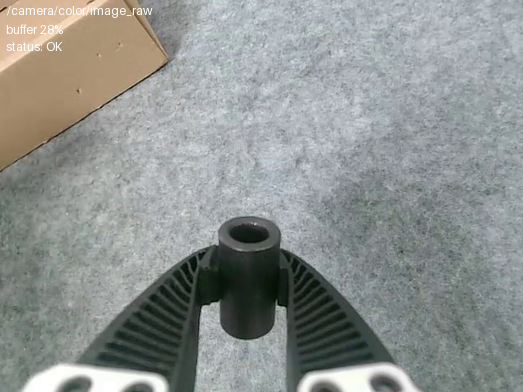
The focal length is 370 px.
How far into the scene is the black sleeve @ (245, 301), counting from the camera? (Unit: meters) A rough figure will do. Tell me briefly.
That's 0.12 m.

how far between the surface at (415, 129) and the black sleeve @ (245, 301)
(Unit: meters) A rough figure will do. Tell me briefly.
Close to 0.16 m.

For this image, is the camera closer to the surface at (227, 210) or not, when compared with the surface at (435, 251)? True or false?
False

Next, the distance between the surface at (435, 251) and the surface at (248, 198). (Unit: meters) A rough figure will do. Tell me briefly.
Just about 0.11 m.

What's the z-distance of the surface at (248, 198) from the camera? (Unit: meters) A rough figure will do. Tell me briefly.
Maybe 0.24 m.

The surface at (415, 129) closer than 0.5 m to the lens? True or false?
True

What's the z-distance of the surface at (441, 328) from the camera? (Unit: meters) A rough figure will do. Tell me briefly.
Close to 0.19 m.

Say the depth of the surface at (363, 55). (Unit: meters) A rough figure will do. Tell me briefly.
Approximately 0.25 m.

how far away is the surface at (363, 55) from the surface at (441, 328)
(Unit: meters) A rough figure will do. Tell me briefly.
It's about 0.17 m.

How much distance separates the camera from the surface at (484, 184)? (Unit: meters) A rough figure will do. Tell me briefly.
0.20 m, roughly.

